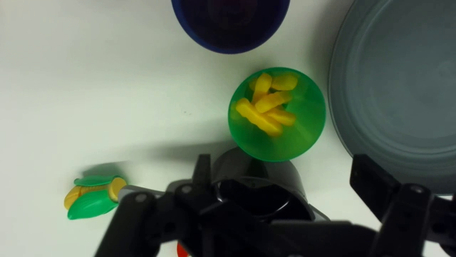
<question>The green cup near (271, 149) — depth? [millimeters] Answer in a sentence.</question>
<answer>In this image, the depth of the green cup near (271, 149) is roughly 228 millimeters.</answer>
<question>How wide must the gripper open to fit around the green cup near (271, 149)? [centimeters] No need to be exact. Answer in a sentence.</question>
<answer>The green cup near (271, 149) is approximately 8 centimeters in width.</answer>
